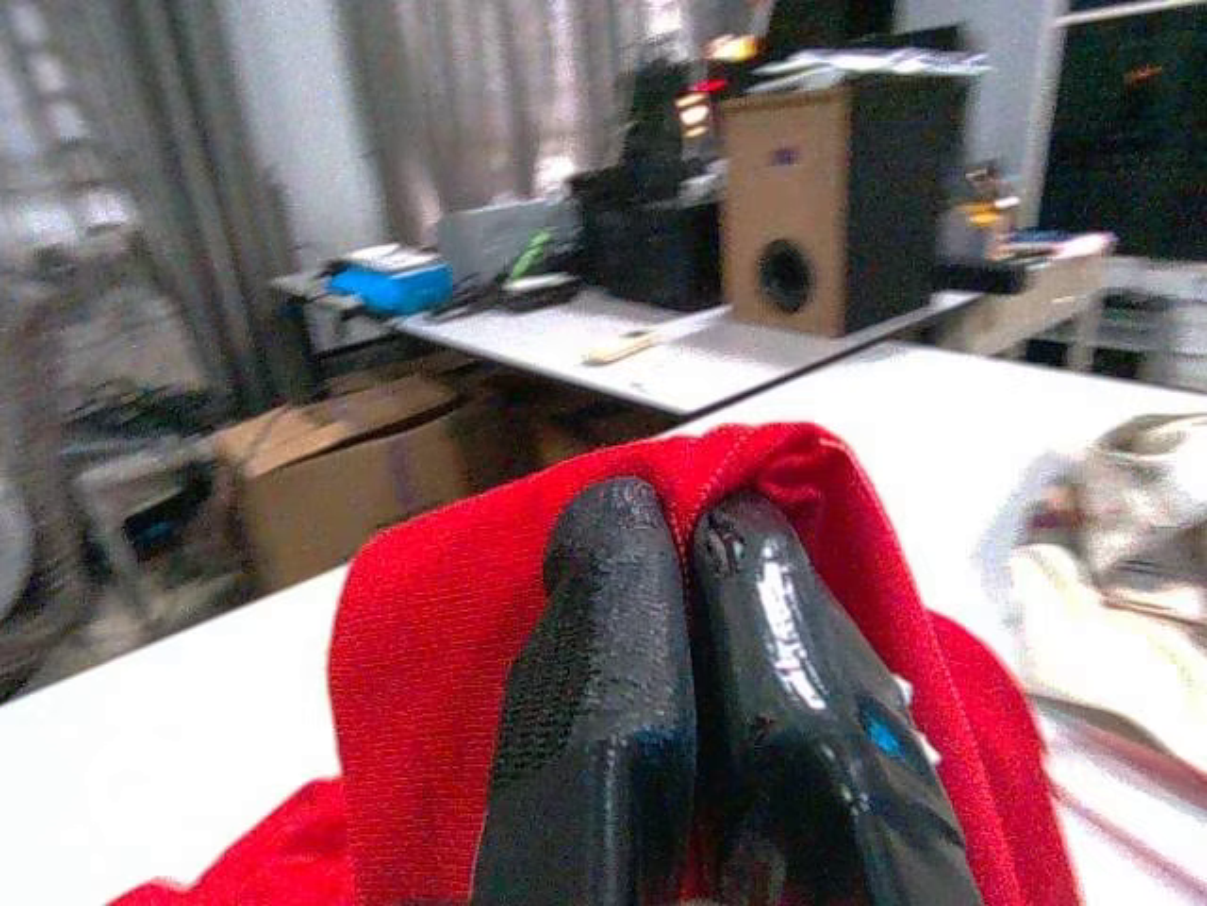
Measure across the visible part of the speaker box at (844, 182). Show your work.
Real size ≈ 31.2 cm
Edges: (844, 85), (844, 333)
Size in the image = 333 - 85 = 248 px
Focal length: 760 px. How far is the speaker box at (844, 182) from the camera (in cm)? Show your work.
Distance = focal length · real size / size in the image = 760 · 31.2 / 248 = 95.6 cm
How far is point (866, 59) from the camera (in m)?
0.985
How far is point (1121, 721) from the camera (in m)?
0.389
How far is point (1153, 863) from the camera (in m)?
0.344
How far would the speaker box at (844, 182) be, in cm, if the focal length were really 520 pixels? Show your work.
Distance = focal length · real size / size in the image = 520 · 31.2 / 248 = 65.4 cm
